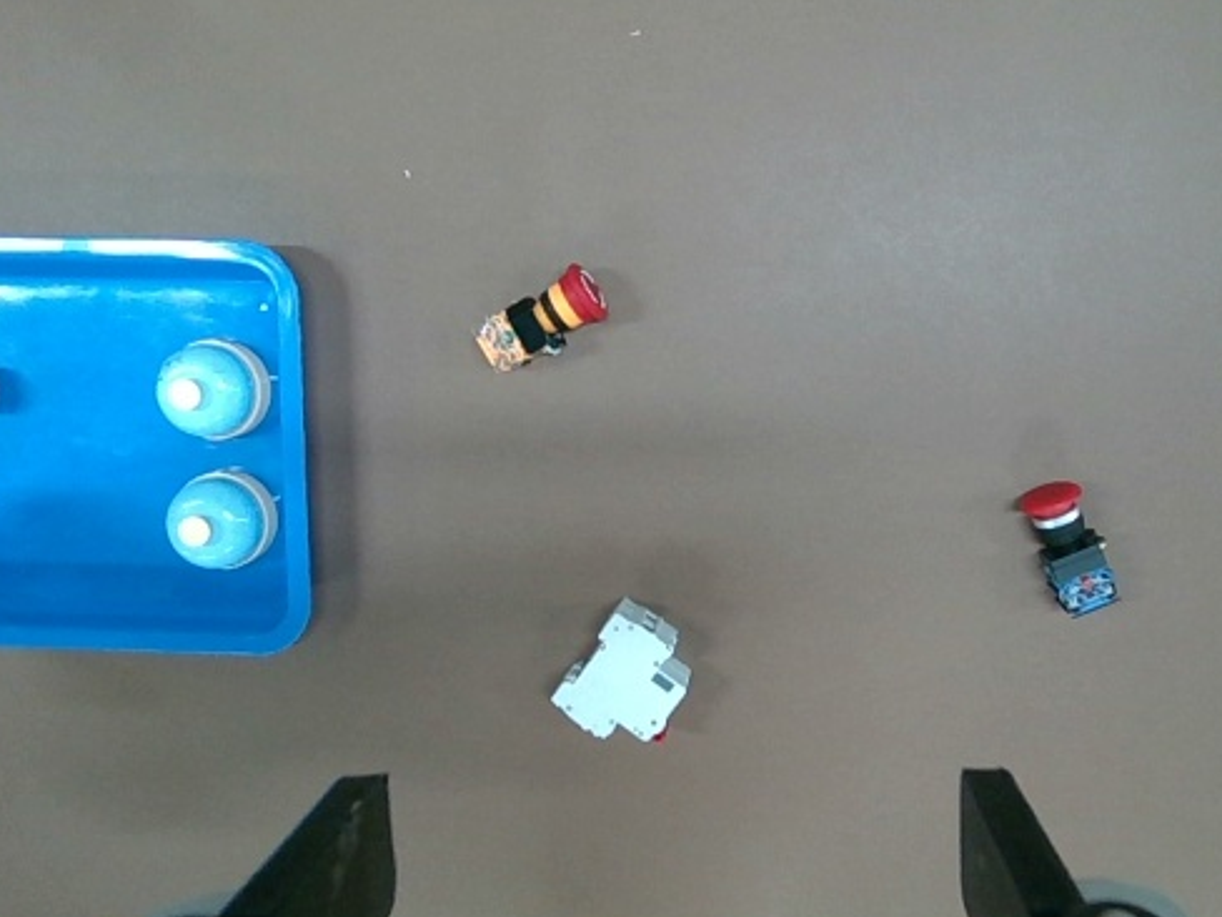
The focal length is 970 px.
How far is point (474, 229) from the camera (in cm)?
61.0
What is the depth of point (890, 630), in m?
0.63
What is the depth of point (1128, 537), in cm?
61.6
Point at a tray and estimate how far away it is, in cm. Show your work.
Location: (58, 484)
Edge pixels: (121, 241), (121, 650)
Apparent span = 650 − 241 = 409 px
Actual span ≈ 26.1 cm
Distance = focal length × actual span / apparent span = 970 × 26.1 / 409 = 61.9 cm
